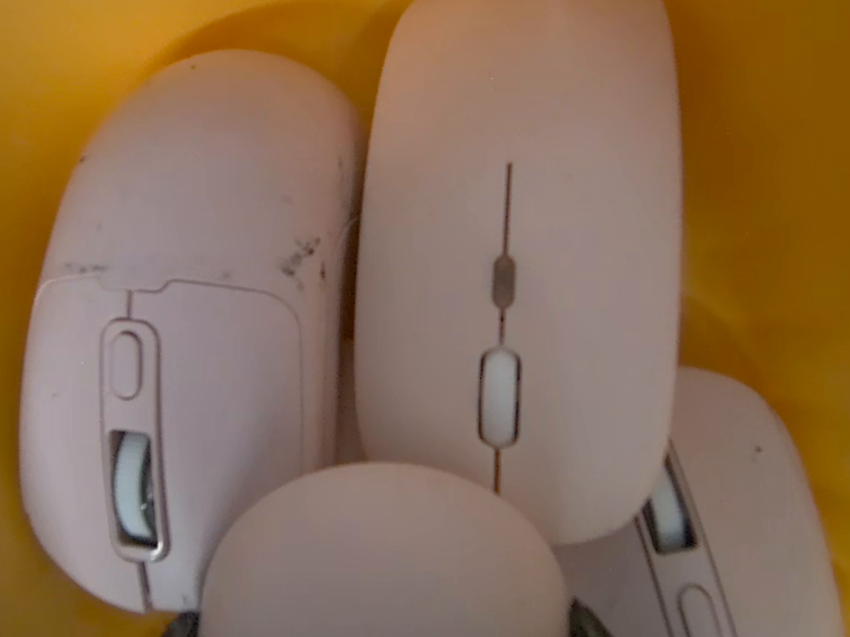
[request] Judging by the image, how wide do you think the white mouse located at <180, 369> is?
[reply] roughly 2.1 inches
